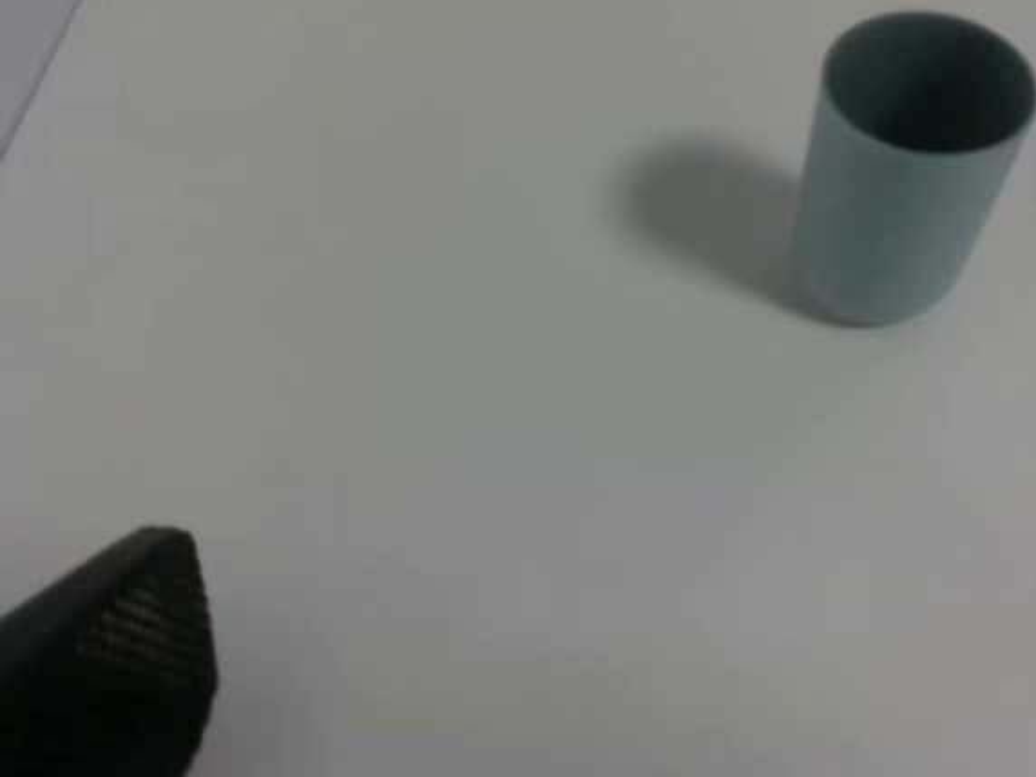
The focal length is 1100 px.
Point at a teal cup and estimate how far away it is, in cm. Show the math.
Location: (928, 102)
Opposite edges: (832, 313), (959, 19)
Apparent size = √((959 − 832)² + (313 − 19)²) = 320 px
Physical size ≈ 11.2 cm
Depth = focal length × physical size / apparent size = 1100 × 11.2 / 320 = 38.5 cm
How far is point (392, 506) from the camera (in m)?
0.377
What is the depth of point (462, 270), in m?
0.438
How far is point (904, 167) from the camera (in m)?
0.343
